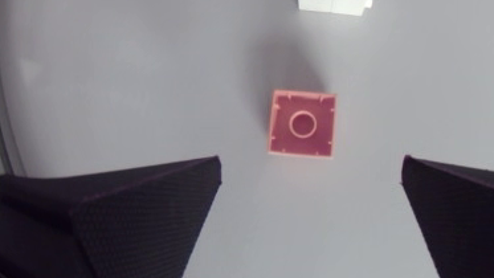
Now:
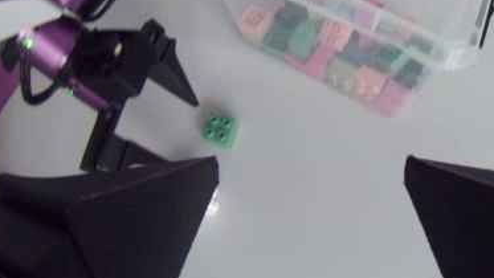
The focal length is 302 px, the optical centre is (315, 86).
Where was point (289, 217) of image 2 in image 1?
[475, 53]
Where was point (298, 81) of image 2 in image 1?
out of view
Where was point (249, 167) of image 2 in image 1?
out of view
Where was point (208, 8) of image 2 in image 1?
out of view
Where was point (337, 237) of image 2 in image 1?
out of view
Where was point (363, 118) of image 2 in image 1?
out of view
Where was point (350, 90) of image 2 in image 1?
out of view
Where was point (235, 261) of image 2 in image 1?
[379, 106]
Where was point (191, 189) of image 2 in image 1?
on the gripper
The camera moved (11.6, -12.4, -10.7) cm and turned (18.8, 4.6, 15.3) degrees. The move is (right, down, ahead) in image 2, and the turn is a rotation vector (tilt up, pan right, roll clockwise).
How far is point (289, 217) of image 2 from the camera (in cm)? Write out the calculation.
In image 1: (475, 53)
Lens distortion: too large to triangulate
Depth: about 29.2 cm
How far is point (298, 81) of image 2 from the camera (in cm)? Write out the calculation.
In image 1: out of view, so can't triangulate
Depth: about 37.6 cm
